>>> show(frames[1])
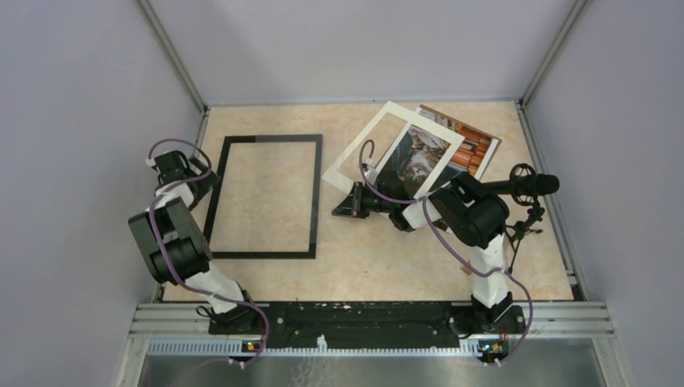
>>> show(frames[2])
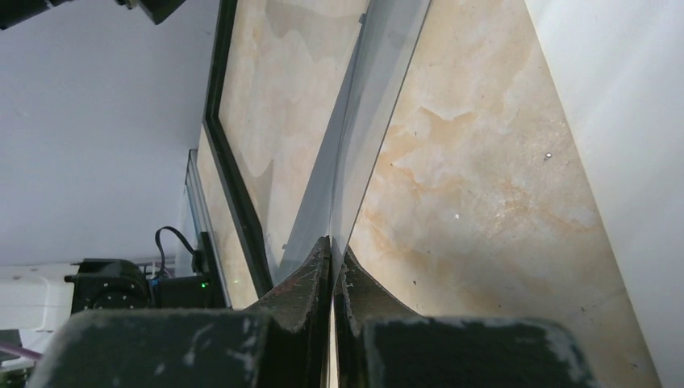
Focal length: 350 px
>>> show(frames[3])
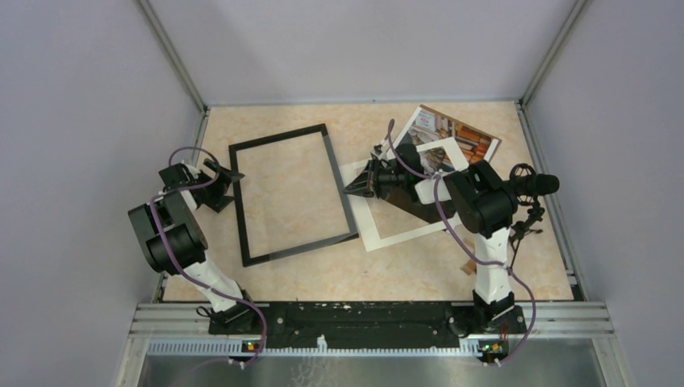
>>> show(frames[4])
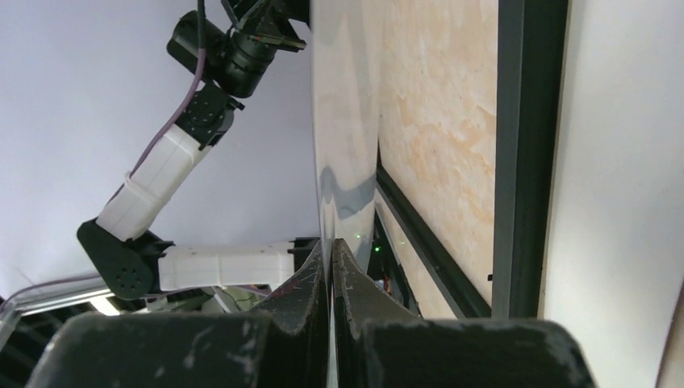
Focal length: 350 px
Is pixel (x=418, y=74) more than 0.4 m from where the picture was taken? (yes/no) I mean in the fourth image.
No

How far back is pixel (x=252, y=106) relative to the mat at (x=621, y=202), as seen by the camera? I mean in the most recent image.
Pixel (x=252, y=106) sits 0.576 m further back.

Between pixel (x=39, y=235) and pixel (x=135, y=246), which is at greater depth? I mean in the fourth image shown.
Pixel (x=39, y=235), I'd say.

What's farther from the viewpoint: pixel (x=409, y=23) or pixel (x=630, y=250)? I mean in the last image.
That's pixel (x=409, y=23).

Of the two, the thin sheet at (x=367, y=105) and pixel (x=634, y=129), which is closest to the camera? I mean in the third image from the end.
Pixel (x=634, y=129), it seems.

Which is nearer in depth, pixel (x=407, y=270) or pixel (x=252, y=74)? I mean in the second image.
Pixel (x=407, y=270) is nearer.

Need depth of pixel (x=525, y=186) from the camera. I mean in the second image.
Approximately 0.107 m.

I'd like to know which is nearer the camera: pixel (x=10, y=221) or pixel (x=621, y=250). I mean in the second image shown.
pixel (x=621, y=250)

